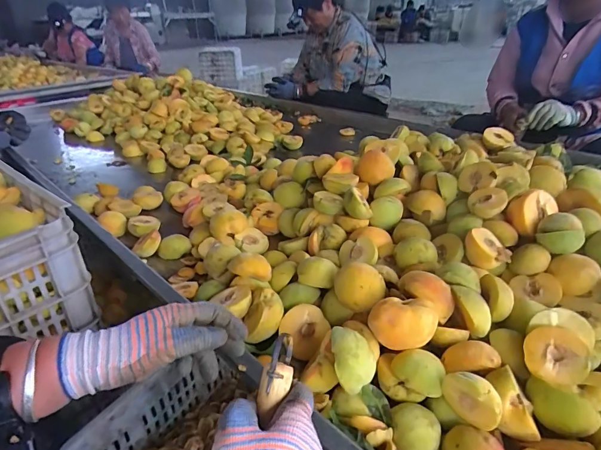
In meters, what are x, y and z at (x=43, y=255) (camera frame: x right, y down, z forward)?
(-0.357, 0.042, 0.540)

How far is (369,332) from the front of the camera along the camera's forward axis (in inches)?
18.49

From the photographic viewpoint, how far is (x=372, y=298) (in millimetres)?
500

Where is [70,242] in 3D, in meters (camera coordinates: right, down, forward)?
(-0.338, 0.025, 0.570)

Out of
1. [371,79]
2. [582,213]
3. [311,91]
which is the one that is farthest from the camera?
[371,79]

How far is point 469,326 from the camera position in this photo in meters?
0.48

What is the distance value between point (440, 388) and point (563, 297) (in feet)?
0.84

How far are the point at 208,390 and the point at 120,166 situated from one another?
0.73 m

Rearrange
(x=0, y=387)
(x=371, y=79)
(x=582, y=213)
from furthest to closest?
(x=371, y=79), (x=582, y=213), (x=0, y=387)

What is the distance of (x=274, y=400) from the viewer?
0.957ft

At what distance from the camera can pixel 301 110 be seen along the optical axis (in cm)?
168.8

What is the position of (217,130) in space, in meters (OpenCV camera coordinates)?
(-0.276, -0.315, 1.294)

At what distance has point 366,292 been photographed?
0.50 m

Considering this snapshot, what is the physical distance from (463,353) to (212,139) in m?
1.07

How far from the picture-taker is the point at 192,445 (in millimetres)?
639

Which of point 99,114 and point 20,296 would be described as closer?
point 20,296

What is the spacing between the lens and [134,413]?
633 millimetres

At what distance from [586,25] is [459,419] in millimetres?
1474

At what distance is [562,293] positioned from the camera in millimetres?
540

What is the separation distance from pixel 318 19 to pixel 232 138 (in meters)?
0.65

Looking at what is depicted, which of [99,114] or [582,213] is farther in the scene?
[99,114]

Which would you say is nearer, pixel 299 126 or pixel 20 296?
pixel 20 296

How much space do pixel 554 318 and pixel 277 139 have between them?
1.05 m
